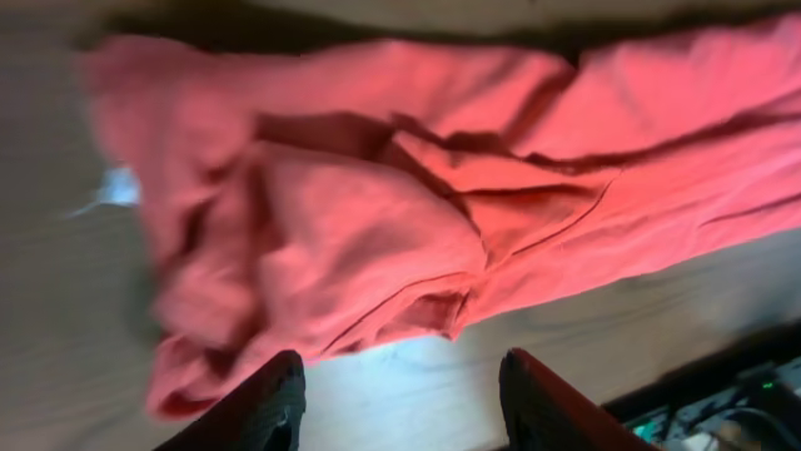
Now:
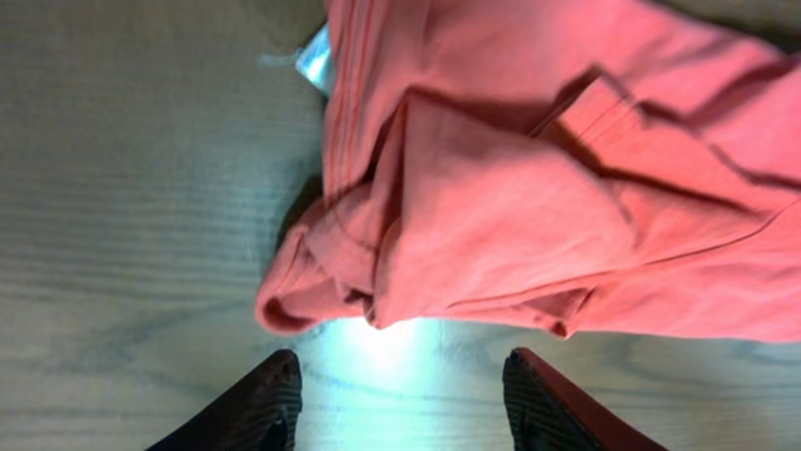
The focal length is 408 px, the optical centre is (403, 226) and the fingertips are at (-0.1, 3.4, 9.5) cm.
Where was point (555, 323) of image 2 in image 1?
[440, 333]
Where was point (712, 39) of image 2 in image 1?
[499, 63]
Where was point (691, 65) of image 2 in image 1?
[486, 93]
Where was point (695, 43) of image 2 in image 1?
[483, 72]
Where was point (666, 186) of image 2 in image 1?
[500, 191]
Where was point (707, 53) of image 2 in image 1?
[498, 78]
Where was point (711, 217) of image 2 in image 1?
[548, 205]
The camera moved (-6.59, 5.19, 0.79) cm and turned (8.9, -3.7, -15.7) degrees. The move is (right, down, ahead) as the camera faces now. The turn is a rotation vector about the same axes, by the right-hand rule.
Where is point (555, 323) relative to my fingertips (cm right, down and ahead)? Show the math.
Same point in image 1: (440, 333)
Lens distortion: small
Without the rotation = (440, 333) rotated by (-8.9, 3.7, 15.7) degrees = (428, 415)
Disparity in x = 428 - 555 = -127 px
Pixels from centre = 428 - 403 = 25 px
Depth = (focal length * move right - pixels from centre * move ahead) / disparity = (408 * (-6.59) - 25 * 0.79) / (-127) = (-2688.72 - 19.75) / (-127) = -2708.47 / (-127) = 21.3 cm
Right of the camera = (x - centre x) * depth / focal length = (555 - 403) * 21.3 / 408 = 7.9 cm
Down from the camera = (y - centre y) * depth / focal length = (323 - 226) * 21.3 / 408 = 5.1 cm
Offset = (right, down, depth) - fingertips = (7.9, 5.1, 21.3) - (-0.1, 3.4, 9.5) = (8.0, 1.7, 11.8) cm
Between the fingers? no
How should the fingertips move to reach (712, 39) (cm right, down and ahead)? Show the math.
Same point in image 1: (499, 63)
Lens distortion: small
Without the rotation = (499, 63) rotated by (-8.9, 3.7, 15.7) degrees = (554, 164)
Disparity in x = 554 - 712 = -158 px
Pixels from centre = 554 - 403 = 151 px
Depth = (focal length * move right - pixels from centre * move ahead) / disparity = (408 * (-6.59) - 151 * 0.79) / (-158) = (-2688.72 - 119.29) / (-158) = -2808.01 / (-158) = 17.8 cm
Right of the camera ~ 13.7 cm
Down from the camera ~ -8.3 cm
Offset = (right, down, depth) - fingertips = (13.7, -8.3, 17.8) - (-0.1, 3.4, 9.5) = (13.8, -11.7, 8.3) cm
Between the fingers? no
